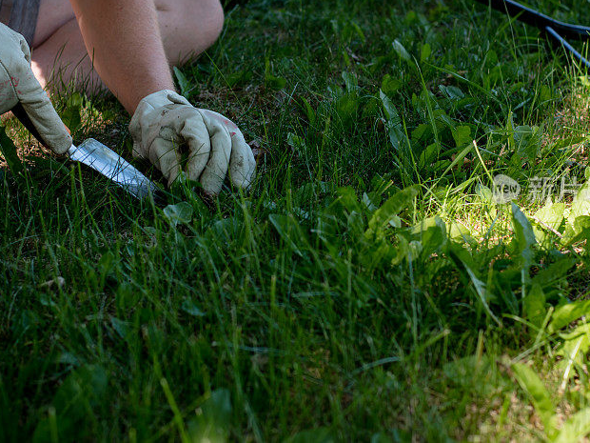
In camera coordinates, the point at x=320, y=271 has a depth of 1132 mm.
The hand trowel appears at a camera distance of 1292 mm.
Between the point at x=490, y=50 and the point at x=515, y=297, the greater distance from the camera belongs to the point at x=490, y=50.
